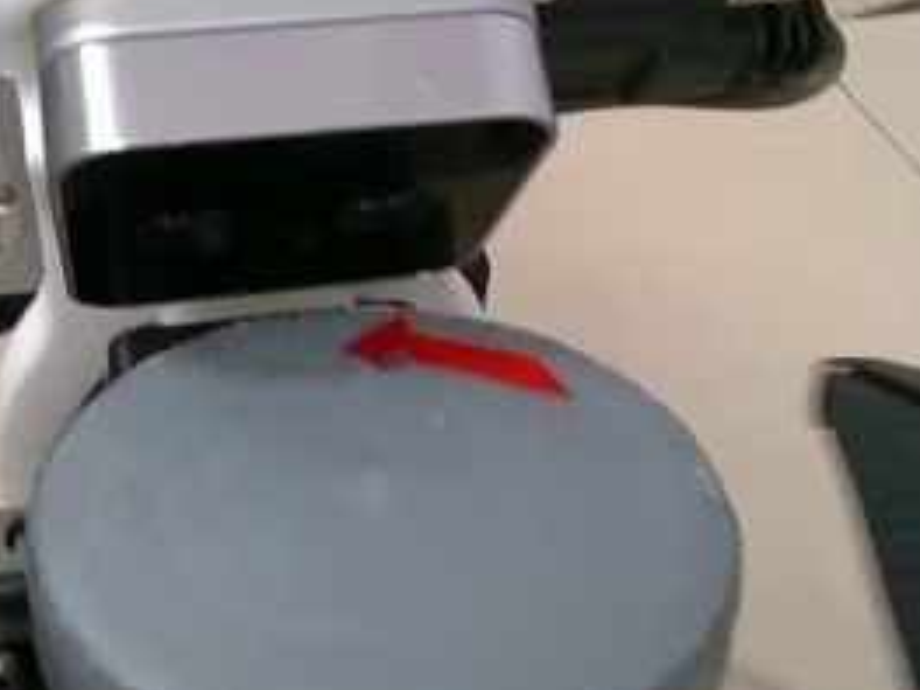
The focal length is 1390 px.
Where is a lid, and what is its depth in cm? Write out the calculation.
Pixel: (386, 583)
Edge pixels: (33, 590), (736, 590)
Apparent size = 736 − 33 = 703 px
Physical size ≈ 4.0 cm
Depth = focal length × physical size / apparent size = 1390 × 4.0 / 703 = 7.9 cm
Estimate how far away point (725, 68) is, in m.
0.144
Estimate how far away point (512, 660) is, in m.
0.071
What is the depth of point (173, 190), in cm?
9.9
